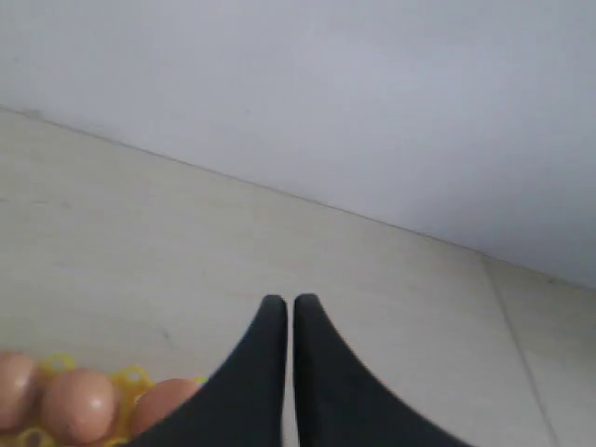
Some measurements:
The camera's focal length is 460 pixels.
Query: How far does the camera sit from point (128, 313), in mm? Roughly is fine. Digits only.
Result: 391
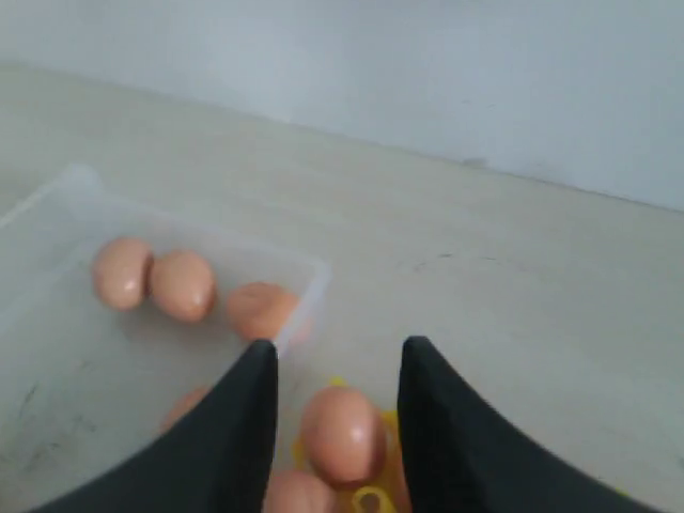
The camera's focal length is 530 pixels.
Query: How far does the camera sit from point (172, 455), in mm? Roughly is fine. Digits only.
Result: 73
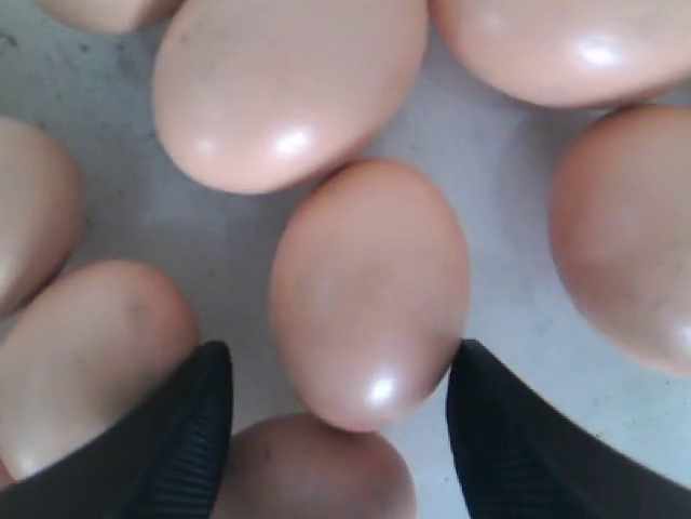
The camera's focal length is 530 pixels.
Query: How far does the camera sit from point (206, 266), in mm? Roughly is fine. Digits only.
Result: 138
